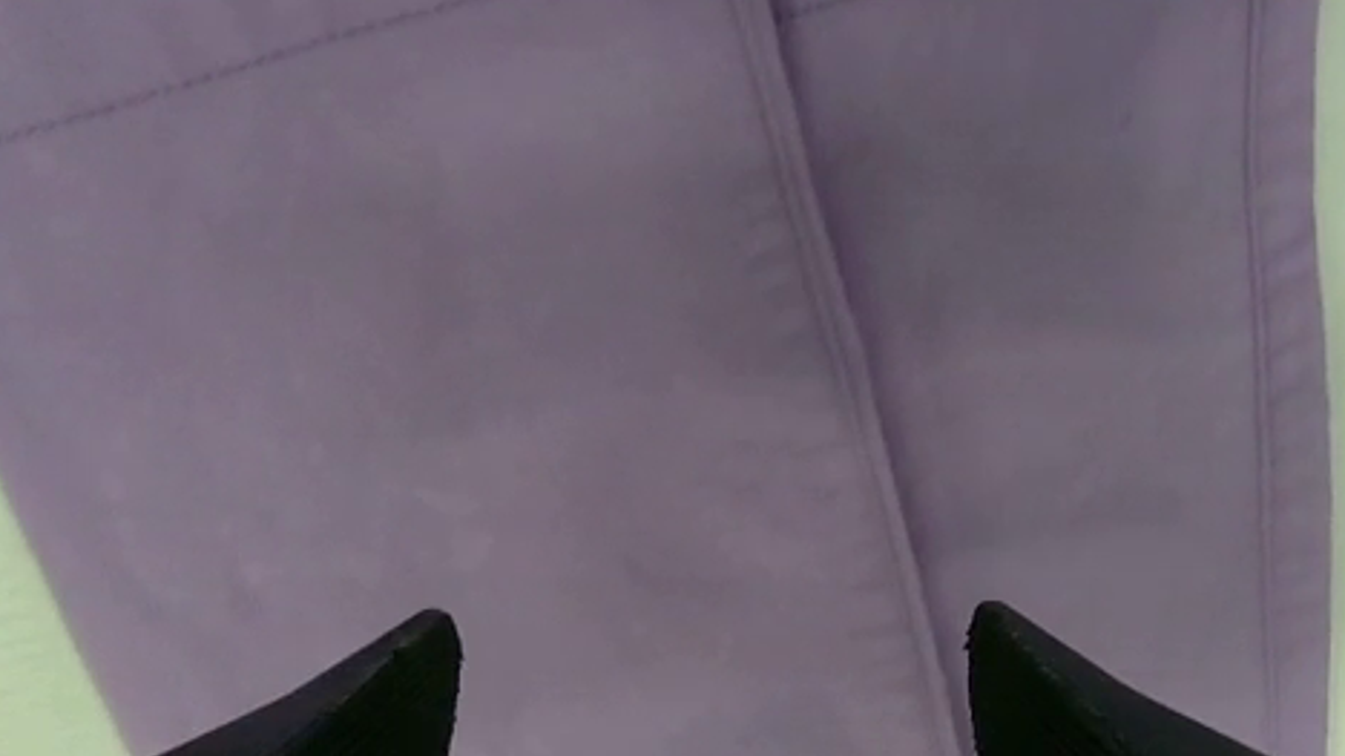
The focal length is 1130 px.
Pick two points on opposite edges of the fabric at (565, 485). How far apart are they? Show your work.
Real size ≈ 23.1 cm
Endpoints: (7, 485), (1323, 485)
Size in pixels = 1323 − 7 = 1316 px
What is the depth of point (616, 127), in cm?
17.1
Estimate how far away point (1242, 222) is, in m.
0.187
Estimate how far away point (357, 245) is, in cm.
17.4
